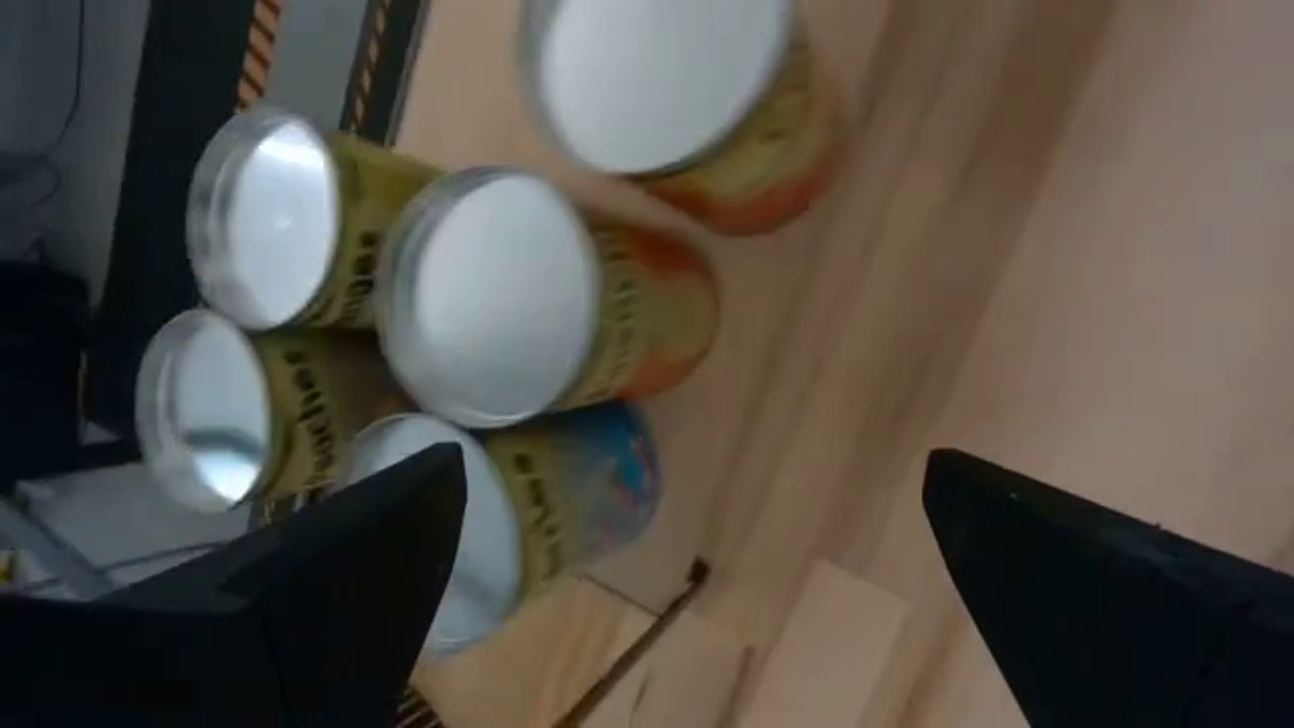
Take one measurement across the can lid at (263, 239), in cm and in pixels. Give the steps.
True span: about 6.6 cm
Edges: (263, 108), (263, 328)
Apparent span = 328 - 108 = 220 px
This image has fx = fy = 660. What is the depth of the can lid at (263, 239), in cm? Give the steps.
Distance from the camera = focal length * true span / apparent span = 660 * 6.6 / 220 = 19.8 cm
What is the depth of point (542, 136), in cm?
26.8
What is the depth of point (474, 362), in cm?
16.7
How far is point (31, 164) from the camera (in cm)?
193.8
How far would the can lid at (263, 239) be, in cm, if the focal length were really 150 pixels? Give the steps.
Distance from the camera = focal length * true span / apparent span = 150 * 6.6 / 220 = 4.5 cm
